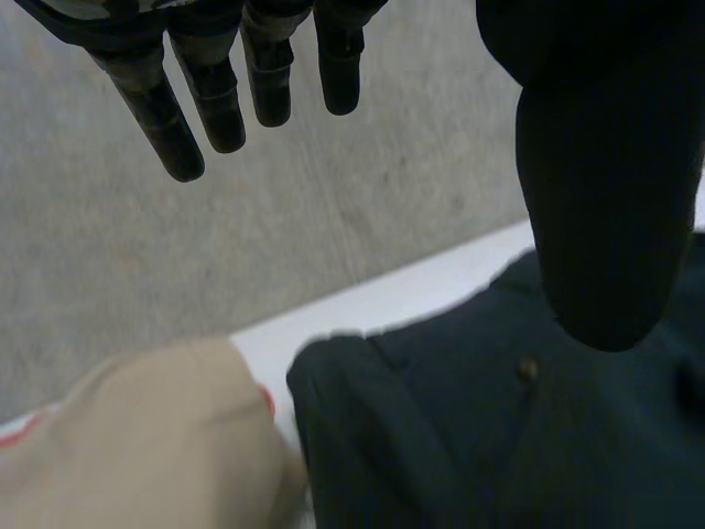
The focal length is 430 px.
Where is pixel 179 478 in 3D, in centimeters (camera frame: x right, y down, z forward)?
(-9.5, 11.5, 23.4)

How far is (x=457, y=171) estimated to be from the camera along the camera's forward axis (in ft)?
2.40

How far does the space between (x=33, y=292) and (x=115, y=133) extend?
23.9 cm

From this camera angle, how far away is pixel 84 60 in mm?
550

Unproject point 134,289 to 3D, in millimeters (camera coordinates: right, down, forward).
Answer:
(-310, 30, 611)

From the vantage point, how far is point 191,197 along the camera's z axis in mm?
614

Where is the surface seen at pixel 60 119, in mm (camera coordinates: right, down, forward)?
(-378, -192, 552)

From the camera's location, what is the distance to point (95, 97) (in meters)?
0.56

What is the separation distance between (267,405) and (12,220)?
0.49m

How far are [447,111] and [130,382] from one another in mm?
612

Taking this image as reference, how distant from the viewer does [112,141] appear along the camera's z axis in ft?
1.88

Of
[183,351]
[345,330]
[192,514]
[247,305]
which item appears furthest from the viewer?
[247,305]

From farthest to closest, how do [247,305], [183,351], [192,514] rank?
[247,305], [183,351], [192,514]

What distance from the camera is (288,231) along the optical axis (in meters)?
0.66

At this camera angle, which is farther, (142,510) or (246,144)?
(246,144)

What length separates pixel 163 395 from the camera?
0.29m

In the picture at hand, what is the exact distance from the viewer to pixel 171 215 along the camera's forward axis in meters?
0.61

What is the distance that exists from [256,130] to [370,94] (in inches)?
7.32

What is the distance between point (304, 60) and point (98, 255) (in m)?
0.40

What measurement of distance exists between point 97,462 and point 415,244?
563 mm

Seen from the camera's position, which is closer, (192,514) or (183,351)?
(192,514)

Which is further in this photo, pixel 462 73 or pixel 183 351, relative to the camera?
pixel 462 73

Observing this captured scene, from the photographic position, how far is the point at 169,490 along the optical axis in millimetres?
228
